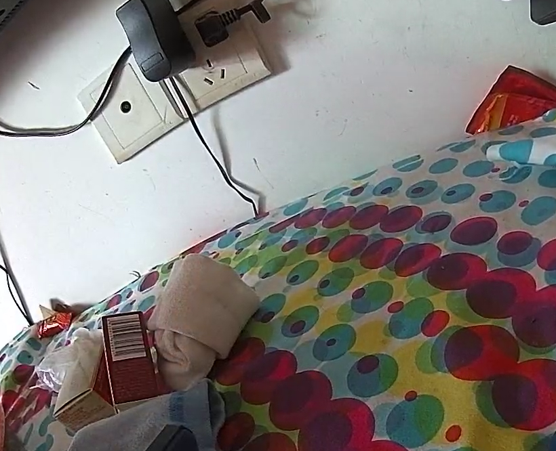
Prompt: Please tell me whether the blue-grey cloth located at (116,440) or the red box located at (127,363) is farther from the camera. Reply in plain English.
Response: Farther: the red box

Prompt: depth from camera for the dotted cloth located at (443,391)
Measure in metres. Reply in plain English.
Response: That's 0.145 metres.

Prompt: If you measured straight from the surface at (519,401) to the blue-grey cloth located at (116,440) with a ruler, what would you get? Measure in metres. Reply in plain English.
Response: 0.180 metres

Prompt: How much distance separates the camera from the surface at (460,226)? Measure in metres. Reply in plain English.
Response: The depth is 0.231 metres.

Prompt: what's the real distance the rolled beige cloth located at (199,323) to the dotted cloth located at (443,391)
Measure in metres. Reply in plain English.
Response: Roughly 0.139 metres in a straight line.

